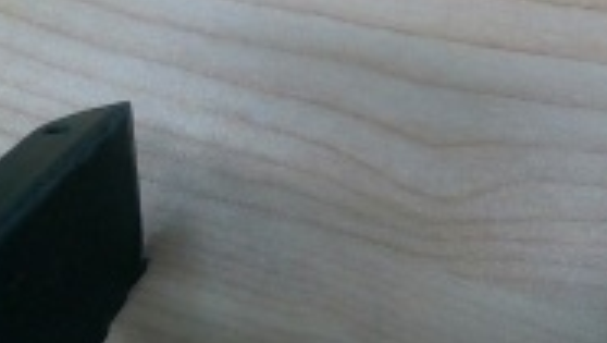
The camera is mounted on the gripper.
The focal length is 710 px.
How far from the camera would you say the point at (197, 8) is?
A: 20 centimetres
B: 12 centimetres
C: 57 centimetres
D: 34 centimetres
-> B
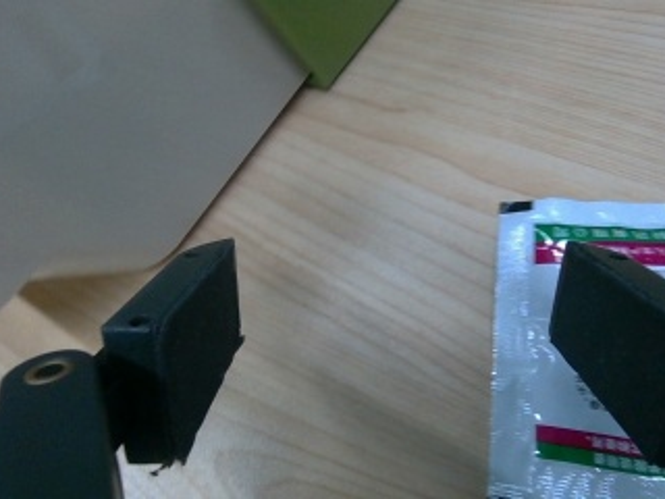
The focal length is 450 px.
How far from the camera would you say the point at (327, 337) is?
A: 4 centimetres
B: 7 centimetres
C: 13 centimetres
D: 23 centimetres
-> C
